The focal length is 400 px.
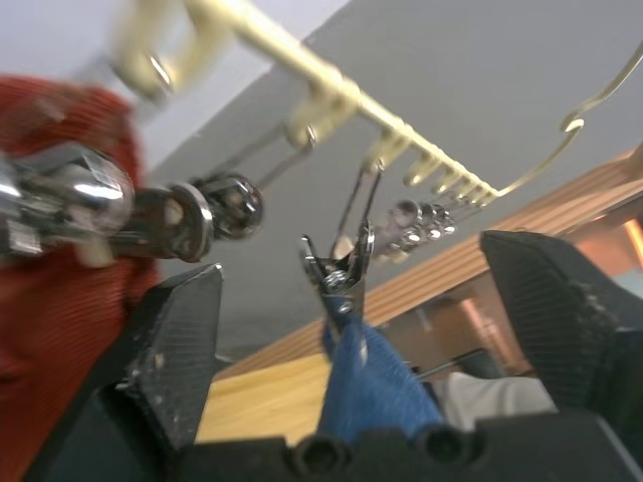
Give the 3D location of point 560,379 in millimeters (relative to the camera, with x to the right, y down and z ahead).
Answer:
(50, 29, 84)

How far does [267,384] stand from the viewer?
1.398ft

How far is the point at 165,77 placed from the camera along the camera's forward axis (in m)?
0.114

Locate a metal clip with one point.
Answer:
(341, 274)

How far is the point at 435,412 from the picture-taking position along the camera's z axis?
114 millimetres

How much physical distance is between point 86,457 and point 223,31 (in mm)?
101

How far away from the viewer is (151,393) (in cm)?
7.0

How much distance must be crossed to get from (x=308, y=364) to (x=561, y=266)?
0.456 meters

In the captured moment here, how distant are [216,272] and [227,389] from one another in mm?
296

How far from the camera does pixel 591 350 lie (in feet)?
0.244

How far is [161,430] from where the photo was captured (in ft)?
0.238

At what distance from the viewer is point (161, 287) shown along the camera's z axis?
9.3 cm

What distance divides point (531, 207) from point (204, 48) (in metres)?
0.447

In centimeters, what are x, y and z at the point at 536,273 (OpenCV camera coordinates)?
(4.8, 0.7, 9.0)

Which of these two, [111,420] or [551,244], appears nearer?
[111,420]

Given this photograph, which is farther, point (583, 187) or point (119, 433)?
point (583, 187)

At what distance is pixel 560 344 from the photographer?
3.27 inches
